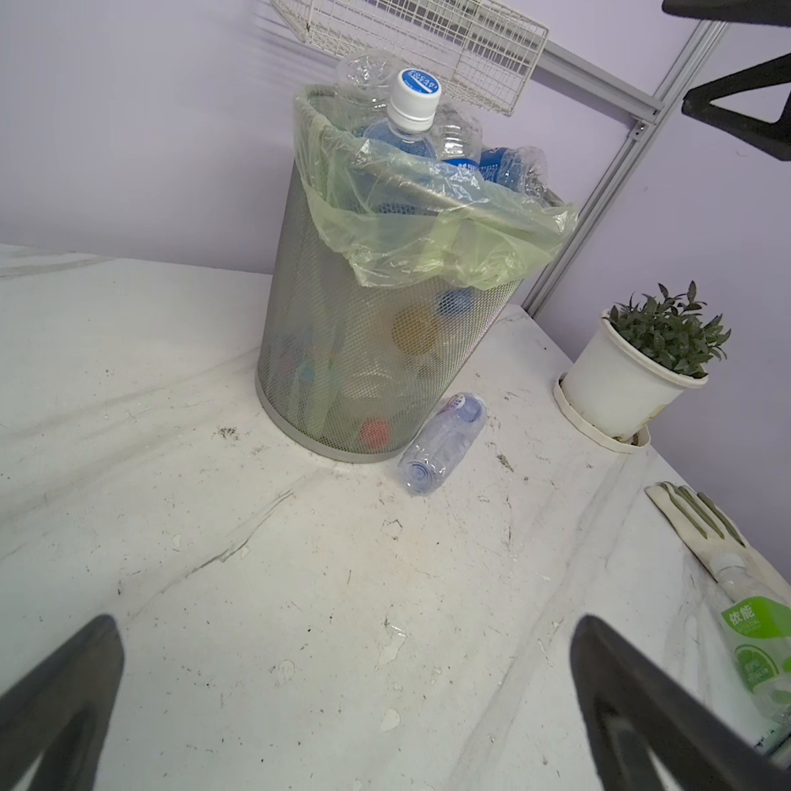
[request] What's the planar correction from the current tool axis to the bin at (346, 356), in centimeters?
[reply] right: 0.1 cm, down: 6.8 cm
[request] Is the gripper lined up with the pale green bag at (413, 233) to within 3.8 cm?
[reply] no
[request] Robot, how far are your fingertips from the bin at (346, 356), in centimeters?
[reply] roughly 31.7 cm
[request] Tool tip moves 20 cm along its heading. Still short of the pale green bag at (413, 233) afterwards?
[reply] yes
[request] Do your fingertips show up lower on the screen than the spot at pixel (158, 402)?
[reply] yes
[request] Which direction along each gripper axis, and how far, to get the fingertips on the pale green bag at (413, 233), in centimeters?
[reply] right: 4.7 cm, up: 4.1 cm, forward: 25.0 cm
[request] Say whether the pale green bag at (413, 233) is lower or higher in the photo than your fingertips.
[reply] higher
